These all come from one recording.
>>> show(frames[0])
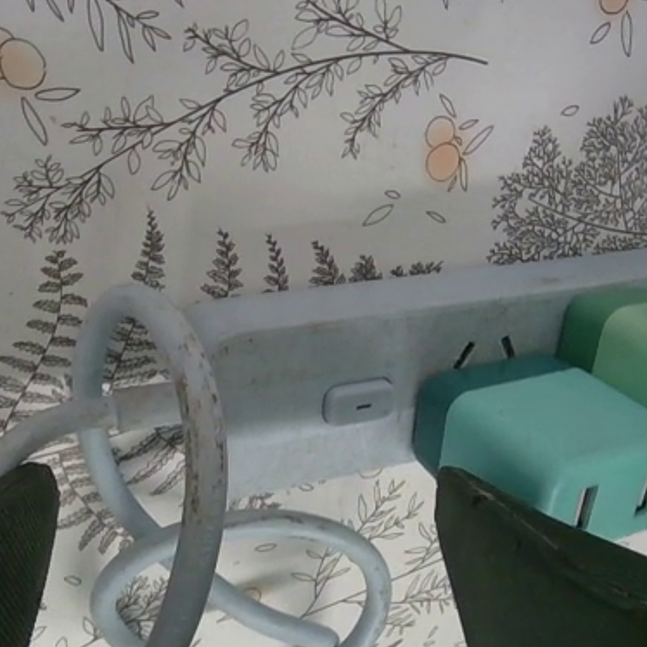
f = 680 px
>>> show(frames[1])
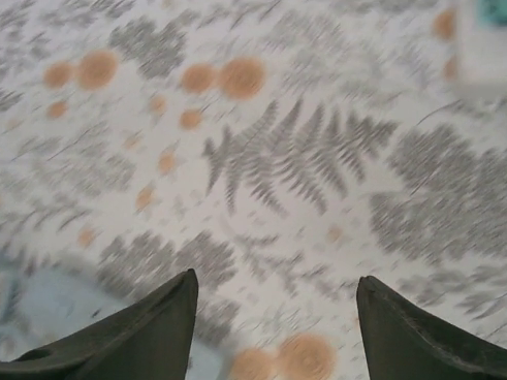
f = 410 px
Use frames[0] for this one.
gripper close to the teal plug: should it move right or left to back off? Left.
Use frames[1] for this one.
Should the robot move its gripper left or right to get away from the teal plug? Left.
